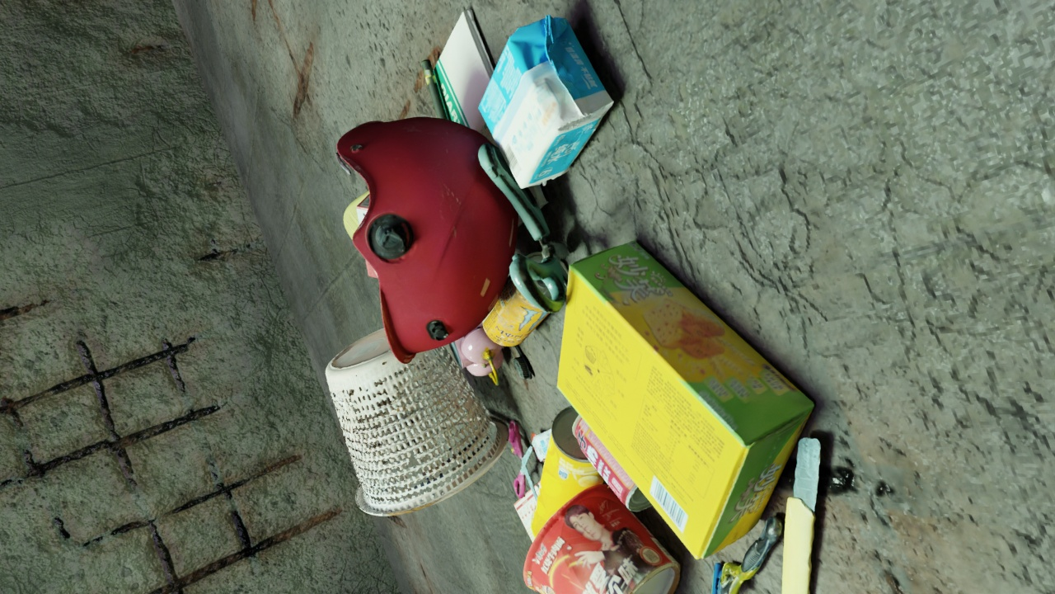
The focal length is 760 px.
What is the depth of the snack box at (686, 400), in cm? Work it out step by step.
Opposite edges: (570, 265), (766, 506)
Actual span across the line of sight ≈ 25.1 cm
Span in the image = √((766 − 570)² + (506 − 265)²) = 311 px
Depth = focal length × actual span ÷ span in the image = 760 × 25.1 ÷ 311 = 61.3 cm
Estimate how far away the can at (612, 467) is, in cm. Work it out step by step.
Opposite edges: (573, 424), (642, 510)
Actual span across the line of sight ≈ 10.3 cm
Span in the image = √((642 − 573)² + (510 − 424)²) = 110 px
Depth = focal length × actual span ÷ span in the image = 760 × 10.3 ÷ 110 = 71.2 cm
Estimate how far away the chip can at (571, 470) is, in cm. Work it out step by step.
Opposite edges: (565, 409), (537, 534)
Actual span across the line of sight ≈ 14.4 cm
Span in the image = √((565 − 537)² + (534 − 409)²) = 128 px
Depth = focal length × actual span ÷ span in the image = 760 × 14.4 ÷ 128 = 85.5 cm
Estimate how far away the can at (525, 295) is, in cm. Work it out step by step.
Opposite edges: (554, 253), (509, 347)
Actual span across the line of sight ≈ 11.1 cm
Span in the image = √((554 − 509)² + (347 − 253)²) = 104 px
Depth = focal length × actual span ÷ span in the image = 760 × 11.1 ÷ 104 = 81.1 cm
